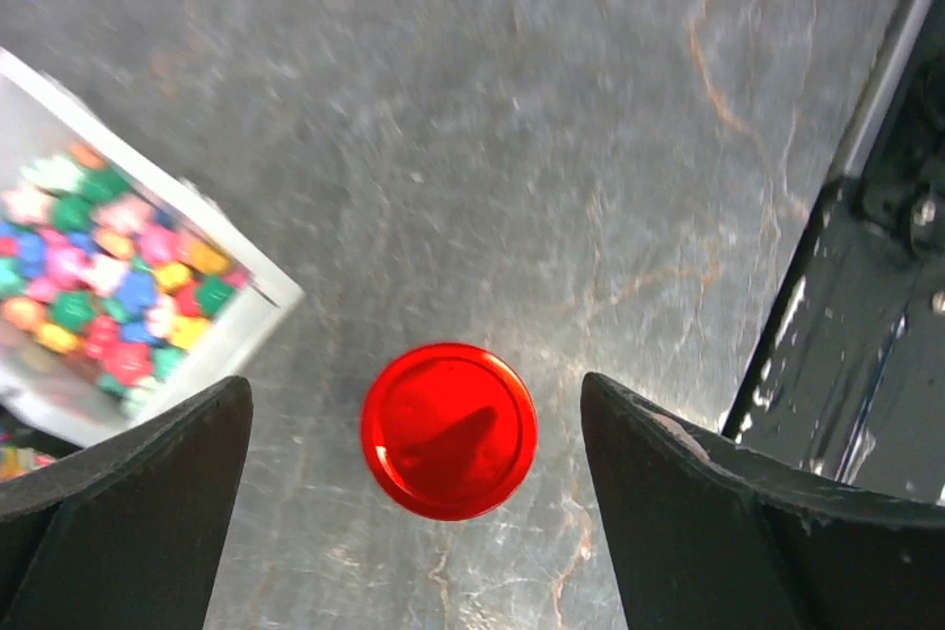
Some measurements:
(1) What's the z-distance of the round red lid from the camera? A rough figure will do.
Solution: 194 mm
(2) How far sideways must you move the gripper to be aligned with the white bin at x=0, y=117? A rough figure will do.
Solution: Left 209 mm
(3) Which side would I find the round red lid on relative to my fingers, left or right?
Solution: Right
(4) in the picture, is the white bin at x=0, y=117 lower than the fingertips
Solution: No
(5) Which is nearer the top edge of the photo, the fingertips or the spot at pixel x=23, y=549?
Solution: The fingertips
